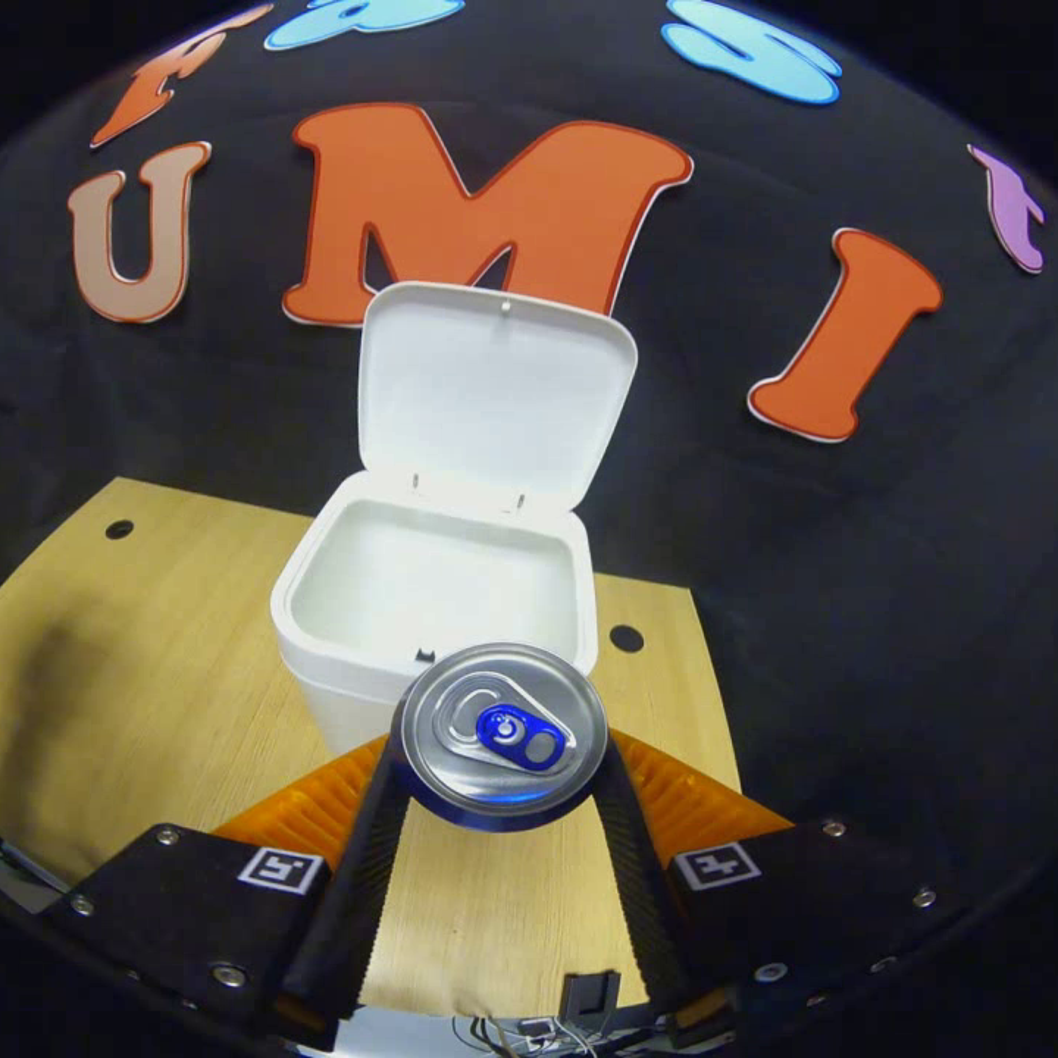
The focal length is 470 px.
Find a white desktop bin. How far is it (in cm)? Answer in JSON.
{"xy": [440, 563], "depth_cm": 42.8}
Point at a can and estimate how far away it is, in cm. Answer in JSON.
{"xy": [498, 722], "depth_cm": 10.9}
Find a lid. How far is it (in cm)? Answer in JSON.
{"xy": [492, 369], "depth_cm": 29.9}
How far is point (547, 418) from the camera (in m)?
0.323
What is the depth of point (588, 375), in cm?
29.4
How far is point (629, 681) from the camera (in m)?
0.531
